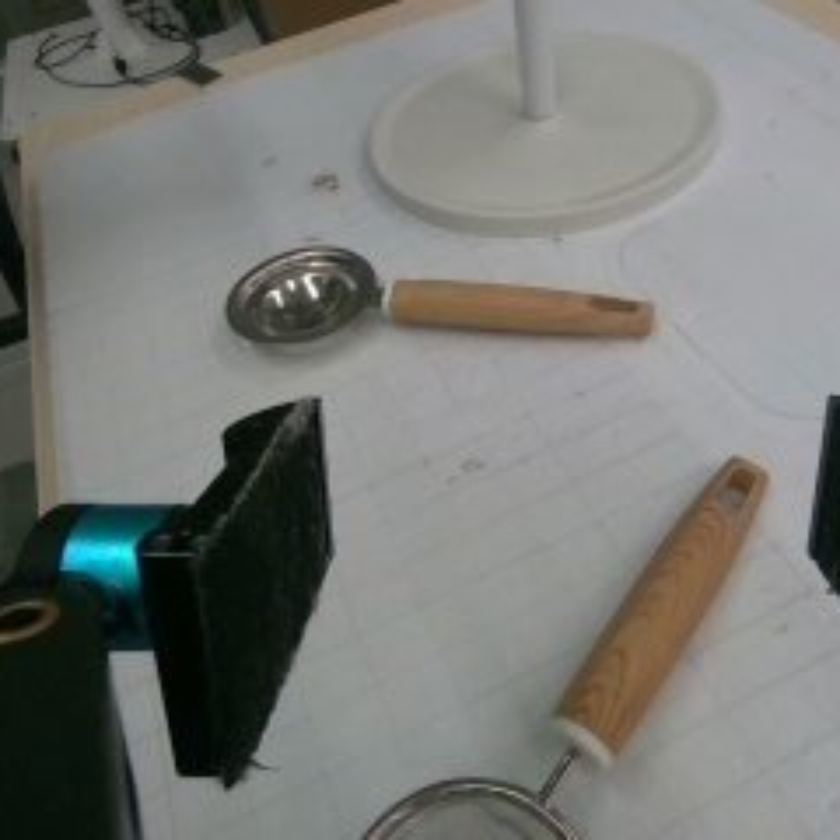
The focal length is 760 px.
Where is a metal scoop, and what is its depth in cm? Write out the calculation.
Location: (453, 302)
Edges: (229, 295), (596, 295)
Span in pixels = 596 - 229 = 367 px
True span ≈ 18.0 cm
Distance = focal length * true span / span in pixels = 760 * 18.0 / 367 = 37.3 cm
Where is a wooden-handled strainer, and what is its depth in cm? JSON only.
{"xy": [663, 614], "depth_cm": 23.2}
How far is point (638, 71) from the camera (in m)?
0.468
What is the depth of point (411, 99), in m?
0.488
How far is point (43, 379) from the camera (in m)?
0.378
